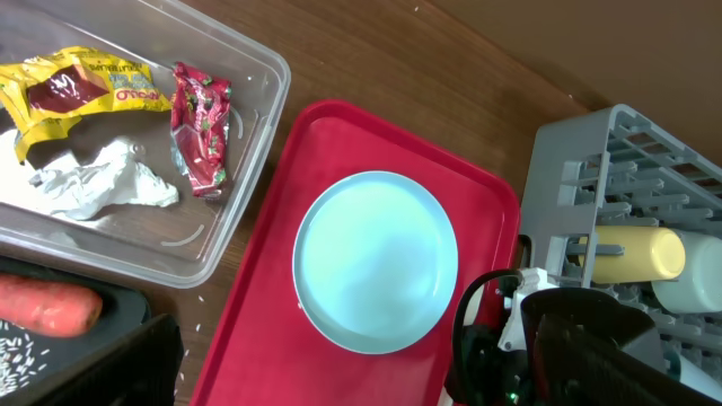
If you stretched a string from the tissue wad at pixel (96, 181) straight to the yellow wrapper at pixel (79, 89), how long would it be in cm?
7.1

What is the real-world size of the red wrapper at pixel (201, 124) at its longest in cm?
10.9

